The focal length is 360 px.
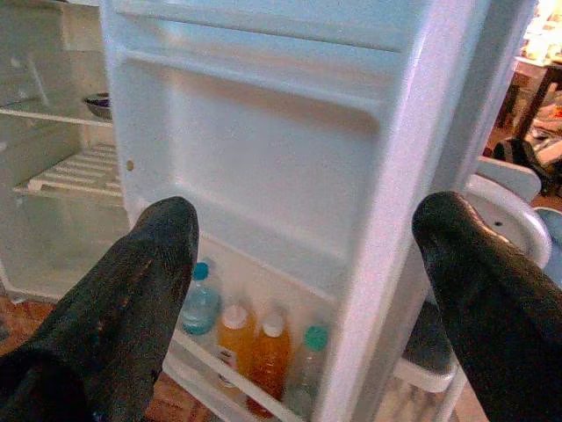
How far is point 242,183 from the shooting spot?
438mm

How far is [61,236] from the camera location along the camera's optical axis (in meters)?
0.869

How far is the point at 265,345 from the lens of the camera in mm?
504

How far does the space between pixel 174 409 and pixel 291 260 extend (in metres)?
0.546

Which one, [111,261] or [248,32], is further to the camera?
[248,32]

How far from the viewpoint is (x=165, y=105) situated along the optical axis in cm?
45.5

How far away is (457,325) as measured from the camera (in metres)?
0.080

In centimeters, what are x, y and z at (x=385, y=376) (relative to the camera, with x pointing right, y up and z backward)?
(12.1, -19.3, -40.6)

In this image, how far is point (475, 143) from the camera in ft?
0.879

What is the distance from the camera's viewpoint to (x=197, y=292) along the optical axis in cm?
56.2

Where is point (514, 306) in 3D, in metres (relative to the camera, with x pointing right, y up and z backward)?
(0.042, -0.018, -0.063)

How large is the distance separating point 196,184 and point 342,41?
294 millimetres

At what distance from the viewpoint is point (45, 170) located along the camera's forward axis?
32.46 inches

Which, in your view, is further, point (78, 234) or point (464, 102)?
point (78, 234)

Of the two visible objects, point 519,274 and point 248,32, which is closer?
point 519,274

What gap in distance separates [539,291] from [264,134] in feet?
1.129
